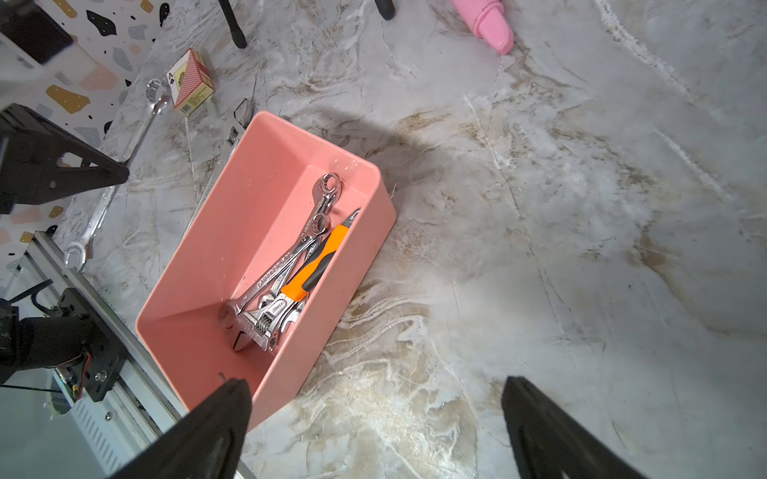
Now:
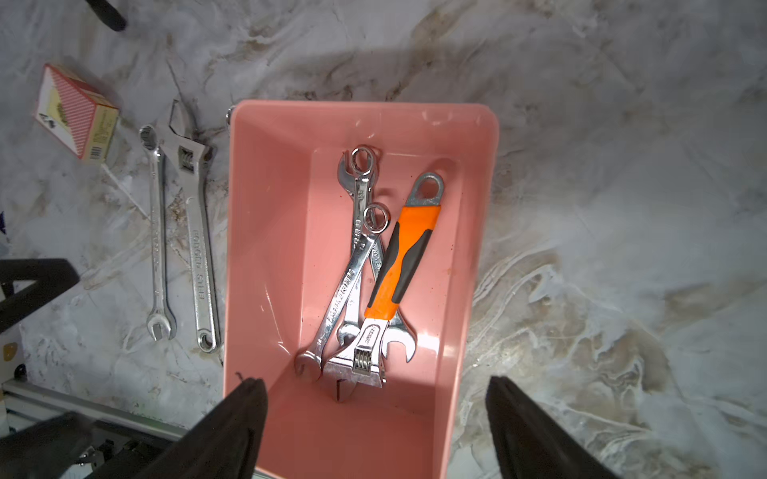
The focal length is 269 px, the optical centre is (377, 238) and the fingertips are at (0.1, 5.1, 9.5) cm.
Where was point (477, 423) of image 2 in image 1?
[322, 425]
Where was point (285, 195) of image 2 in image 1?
[272, 186]
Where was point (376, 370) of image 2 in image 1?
[268, 335]
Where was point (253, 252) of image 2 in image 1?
[231, 214]
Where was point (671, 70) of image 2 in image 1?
[545, 214]
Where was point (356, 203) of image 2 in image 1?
[315, 209]
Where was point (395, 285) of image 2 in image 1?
[308, 276]
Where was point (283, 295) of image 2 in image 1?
[240, 253]
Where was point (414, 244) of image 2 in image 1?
[333, 251]
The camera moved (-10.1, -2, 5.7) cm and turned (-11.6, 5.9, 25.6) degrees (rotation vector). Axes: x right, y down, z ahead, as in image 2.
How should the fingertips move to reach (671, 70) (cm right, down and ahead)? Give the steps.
In image 1: (545, 214)
Lens distortion: small
Corrected for the turn = (545, 214) rotated by (11.6, -5.9, -25.6) degrees = (480, 95)
Shift in x = 480 - 671 = -191 px
Pixels from centre = 480 - 377 = 103 px
Depth = (focal length × move right - pixels from centre × move ahead) / shift = (269 × (-10.1) - 103 × 5.7) / (-191) = (-2716.9 - 587.1) / (-191) = -3304 / (-191) = 17.3 cm
Right of the camera ≈ 18.9 cm
Down from the camera ≈ -10.1 cm
Offset = (right, down, depth) - fingertips = (18.9, -10.1, 17.3) - (0.1, 5.1, 9.5) = (18.8, -15.2, 7.8) cm
Is that point where the fingertips would close? no
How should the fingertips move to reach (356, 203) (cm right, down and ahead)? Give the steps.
In image 1: (315, 209)
Lens distortion: small
Corrected for the turn = (315, 209) rotated by (11.6, -5.9, -25.6) degrees = (264, 191)
Shift in x = 264 - 356 = -92 px
Pixels from centre = 264 - 377 = -113 px
Depth = (focal length × move right - pixels from centre × move ahead) / shift = (269 × (-10.1) - (-113) × 5.7) / (-92) = (-2716.9 - (-644.1)) / (-92) = -2072.8 / (-92) = 22.5 cm
Right of the camera ≈ -1.8 cm
Down from the camera ≈ -2.7 cm
Offset = (right, down, depth) - fingertips = (-1.8, -2.7, 22.5) - (0.1, 5.1, 9.5) = (-1.9, -7.8, 13.0) cm
Is that point where the fingertips would close? no
